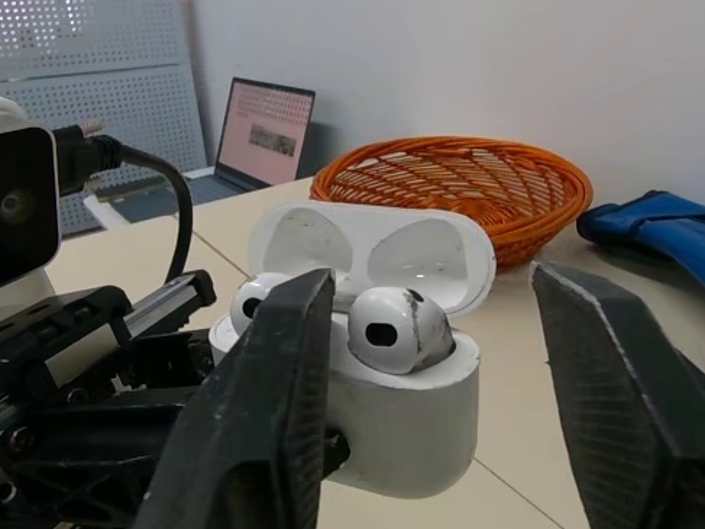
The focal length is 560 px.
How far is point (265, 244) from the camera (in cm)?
13.9
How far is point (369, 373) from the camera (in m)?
0.11
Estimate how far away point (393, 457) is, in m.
0.11
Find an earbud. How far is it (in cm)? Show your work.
Location: (397, 328)
Edges: (349, 331), (450, 331)
Size in the image = 450 - 349 = 101 px
Real size: about 2.1 cm
Depth = focal length * real size / size in the image = 560 * 2.1 / 101 = 11.6 cm
